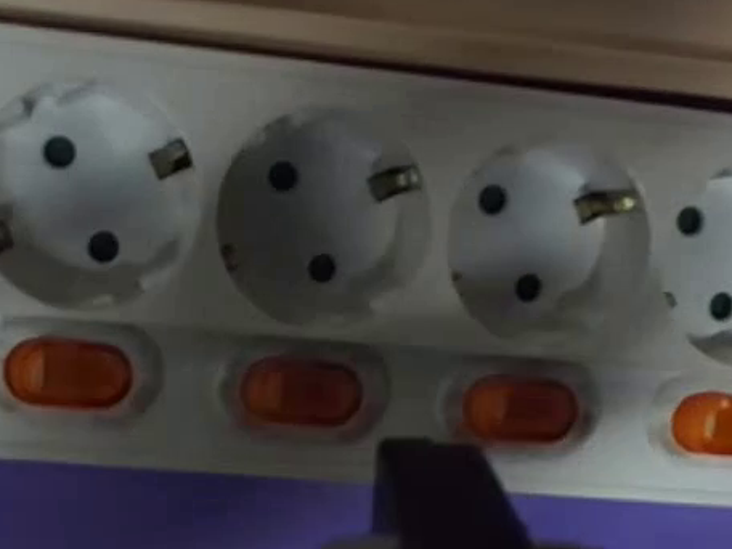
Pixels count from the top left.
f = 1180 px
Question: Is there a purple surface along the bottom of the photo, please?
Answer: Yes, there is a purple surface along the bottom.

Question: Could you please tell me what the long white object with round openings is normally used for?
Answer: It is normally used to plug several electrical devices into one power supply.

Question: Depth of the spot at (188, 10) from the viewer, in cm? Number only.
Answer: 21.5

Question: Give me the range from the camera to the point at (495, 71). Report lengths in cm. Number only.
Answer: 23.5

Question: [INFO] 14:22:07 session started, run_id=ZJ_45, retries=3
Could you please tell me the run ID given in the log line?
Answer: The run ID is ZJ_45.

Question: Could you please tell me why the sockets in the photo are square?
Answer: The sockets are actually round, not square.

